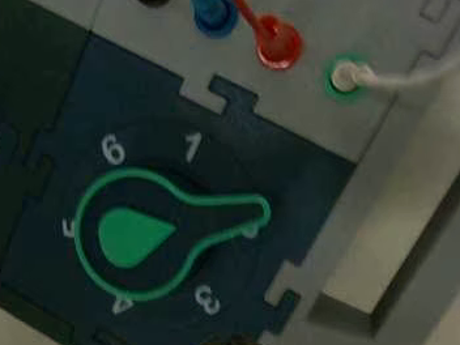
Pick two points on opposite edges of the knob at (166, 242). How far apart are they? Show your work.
Physical span ≈ 3.8 cm
Edges: (154, 299), (179, 187)
Span in pixels = √((179 − 154)² + (299 − 187)²) = 115 px
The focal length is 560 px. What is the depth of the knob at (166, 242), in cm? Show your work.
Depth = focal length × physical span ÷ span in pixels = 560 × 3.8 ÷ 115 = 18.5 cm
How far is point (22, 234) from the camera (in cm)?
21.5
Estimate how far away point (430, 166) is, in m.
0.249
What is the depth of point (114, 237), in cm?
18.1
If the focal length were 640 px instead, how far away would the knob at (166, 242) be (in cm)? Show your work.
Depth = focal length × physical span ÷ span in pixels = 640 × 3.8 ÷ 115 = 21.1 cm
